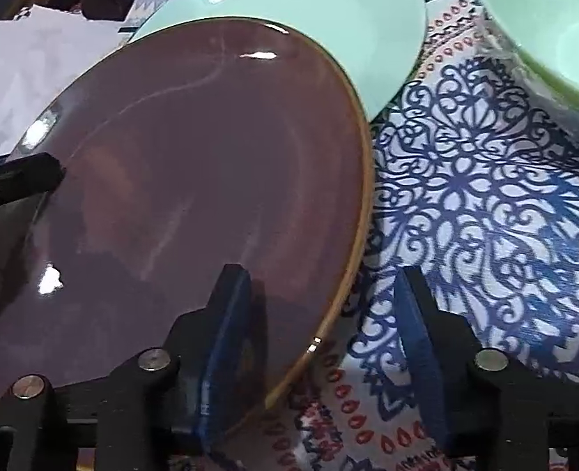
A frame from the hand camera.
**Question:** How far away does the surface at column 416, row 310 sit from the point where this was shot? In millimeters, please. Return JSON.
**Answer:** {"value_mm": 98}

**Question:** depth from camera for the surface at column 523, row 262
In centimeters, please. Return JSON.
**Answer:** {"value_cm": 11.1}

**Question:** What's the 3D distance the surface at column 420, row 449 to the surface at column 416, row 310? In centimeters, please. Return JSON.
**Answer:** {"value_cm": 4.5}

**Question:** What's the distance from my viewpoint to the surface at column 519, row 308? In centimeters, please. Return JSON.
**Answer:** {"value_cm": 10.7}

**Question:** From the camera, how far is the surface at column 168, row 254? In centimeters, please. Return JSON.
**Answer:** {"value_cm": 15.3}

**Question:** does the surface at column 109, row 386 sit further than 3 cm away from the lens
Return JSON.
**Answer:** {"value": true}

